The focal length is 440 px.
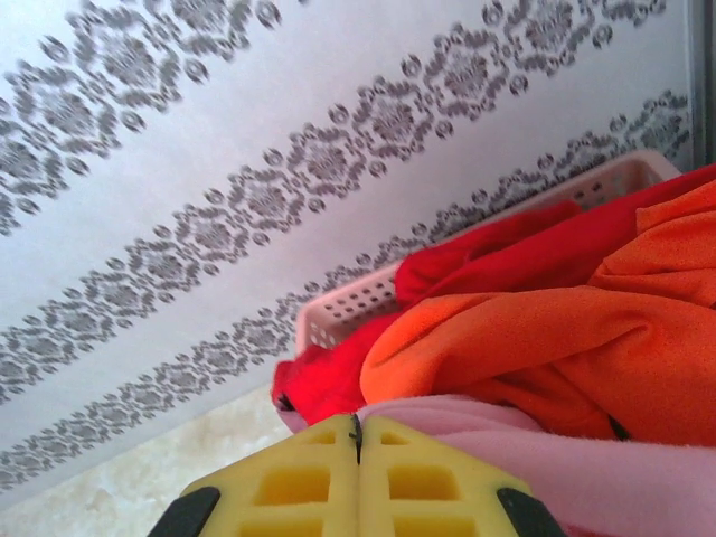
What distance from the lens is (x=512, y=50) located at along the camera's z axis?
0.298 m

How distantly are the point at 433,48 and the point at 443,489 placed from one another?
29.0 cm

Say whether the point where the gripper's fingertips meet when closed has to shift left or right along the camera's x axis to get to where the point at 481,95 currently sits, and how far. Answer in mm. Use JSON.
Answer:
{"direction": "right", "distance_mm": 89}

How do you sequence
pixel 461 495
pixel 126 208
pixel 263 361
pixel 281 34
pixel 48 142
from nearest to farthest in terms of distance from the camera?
pixel 461 495 < pixel 281 34 < pixel 48 142 < pixel 126 208 < pixel 263 361

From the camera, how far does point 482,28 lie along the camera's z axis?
0.285 meters

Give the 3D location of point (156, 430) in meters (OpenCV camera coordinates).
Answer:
(-0.269, 0.209, 0.582)

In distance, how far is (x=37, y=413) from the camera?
526mm

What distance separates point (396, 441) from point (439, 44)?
282 mm

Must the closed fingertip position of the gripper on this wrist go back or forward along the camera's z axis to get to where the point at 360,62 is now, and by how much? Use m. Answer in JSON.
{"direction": "forward", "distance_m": 0.199}

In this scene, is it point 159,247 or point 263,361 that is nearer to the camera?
point 159,247

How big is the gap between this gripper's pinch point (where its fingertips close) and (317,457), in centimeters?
2.3

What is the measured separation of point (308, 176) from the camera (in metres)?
0.348

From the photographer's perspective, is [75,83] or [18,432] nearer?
[75,83]

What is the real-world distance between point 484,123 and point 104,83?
0.873ft

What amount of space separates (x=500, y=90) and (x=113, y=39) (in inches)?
10.14

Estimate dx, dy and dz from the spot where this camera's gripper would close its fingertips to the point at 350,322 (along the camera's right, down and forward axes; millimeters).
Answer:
(-8, 16, 366)

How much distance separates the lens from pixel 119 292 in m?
0.410

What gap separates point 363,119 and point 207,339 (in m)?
0.289

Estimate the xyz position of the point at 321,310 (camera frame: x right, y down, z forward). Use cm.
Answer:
(-3.7, 3.7, 44.1)

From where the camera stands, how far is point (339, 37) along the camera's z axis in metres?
0.280

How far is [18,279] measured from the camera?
384 mm

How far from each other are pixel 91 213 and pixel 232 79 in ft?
0.533

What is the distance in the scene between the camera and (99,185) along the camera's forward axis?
33.2 centimetres

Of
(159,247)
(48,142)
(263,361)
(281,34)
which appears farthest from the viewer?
(263,361)

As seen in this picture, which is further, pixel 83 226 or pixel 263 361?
pixel 263 361

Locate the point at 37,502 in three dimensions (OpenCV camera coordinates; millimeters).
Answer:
(-481, 344, 653)

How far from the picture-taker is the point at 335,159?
34.1cm
